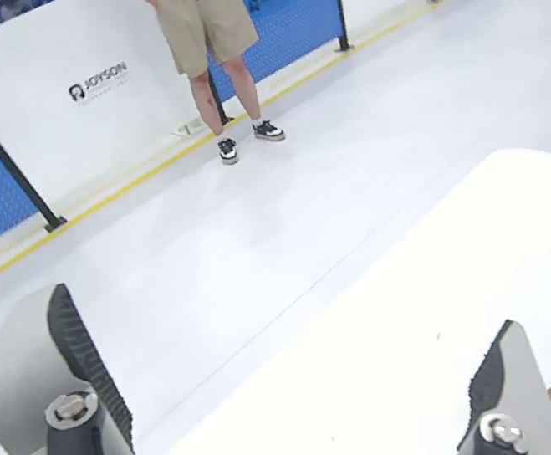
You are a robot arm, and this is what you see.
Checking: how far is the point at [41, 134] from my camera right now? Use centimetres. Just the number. 243
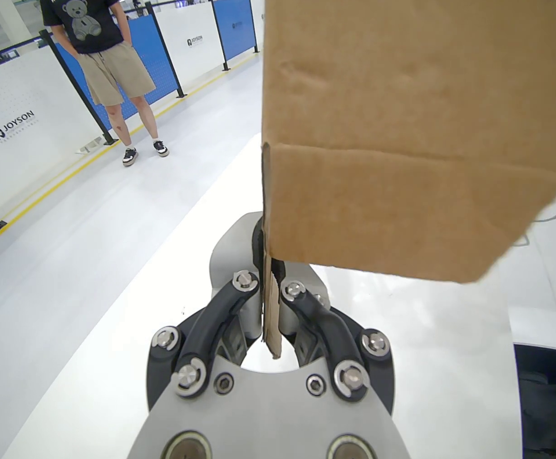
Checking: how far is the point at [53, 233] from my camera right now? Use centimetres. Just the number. 150
